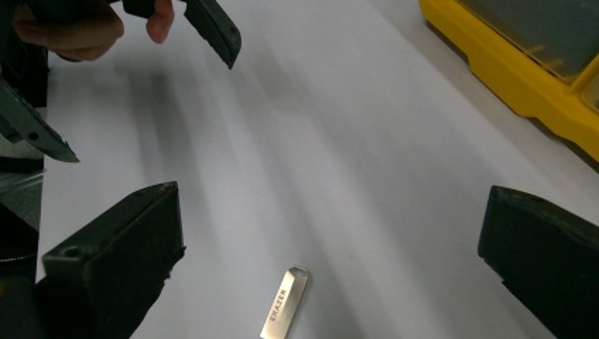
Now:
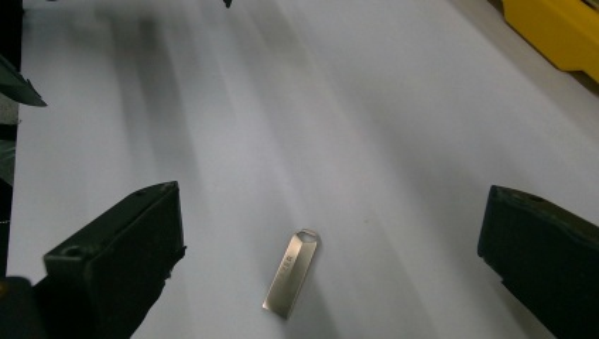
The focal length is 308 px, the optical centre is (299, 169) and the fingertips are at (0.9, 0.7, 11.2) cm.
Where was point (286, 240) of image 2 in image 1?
[280, 275]
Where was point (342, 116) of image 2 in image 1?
[331, 161]
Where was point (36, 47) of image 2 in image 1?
[61, 100]
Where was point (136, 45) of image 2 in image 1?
[150, 97]
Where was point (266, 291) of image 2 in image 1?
[263, 322]
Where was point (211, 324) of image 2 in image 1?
out of view
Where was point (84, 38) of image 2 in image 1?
[104, 92]
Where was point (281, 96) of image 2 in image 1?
[278, 143]
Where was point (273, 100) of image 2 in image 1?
[271, 147]
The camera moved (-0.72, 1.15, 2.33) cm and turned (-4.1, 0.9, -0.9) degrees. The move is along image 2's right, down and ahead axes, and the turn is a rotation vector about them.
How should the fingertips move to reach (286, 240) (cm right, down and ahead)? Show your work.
Same point in image 1: (280, 275)
Lens distortion: small
Corrected for the turn = (280, 275) rotated by (4.1, -0.9, 0.9) degrees = (274, 251)
Shift in x = 274 - 286 = -12 px
Pixels from centre = 274 - 299 = -25 px
Depth = (focal length * move right - pixels from centre * move ahead) / shift = (308 * (-0.72) - (-25) * 2.33) / (-12) = (-221.76 - (-58.25)) / (-12) = -163.51 / (-12) = 13.6 cm
Right of the camera = (x - centre x) * depth / focal length = (286 - 299) * 13.6 / 308 = -0.6 cm
Down from the camera = (y - centre y) * depth / focal length = (240 - 169) * 13.6 / 308 = 3.1 cm
From the fingertips = (right, down, depth) - fingertips = (-0.6, 3.1, 13.6) - (0.9, 0.7, 11.2) = (-1.5, 2.4, 2.4) cm
Would the fingertips close on that exact spot? no
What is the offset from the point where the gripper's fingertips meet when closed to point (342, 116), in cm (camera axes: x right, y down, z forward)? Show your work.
Same point in image 1: (331, 161)
Lens distortion: small
Corrected for the turn = (331, 161) rotated by (4.1, -0.9, 0.9) degrees = (327, 139)
Shift in y = 139 - 116 = 23 px
Pixels from centre = 139 - 169 = -30 px
Depth = (focal length * move down - pixels from centre * move ahead) / shift = (308 * 1.15 - (-30) * 2.33) / 23 = (354.2 - (-69.9)) / 23 = 424.1 / 23 = 18.4 cm
Right of the camera = (x - centre x) * depth / focal length = (342 - 299) * 18.4 / 308 = 2.6 cm
Down from the camera = (y - centre y) * depth / focal length = (116 - 169) * 18.4 / 308 = -3.2 cm
From the fingertips = (right, down, depth) - fingertips = (2.6, -3.2, 18.4) - (0.9, 0.7, 11.2) = (1.7, -3.9, 7.2) cm
Would the fingertips close on that exact spot? no
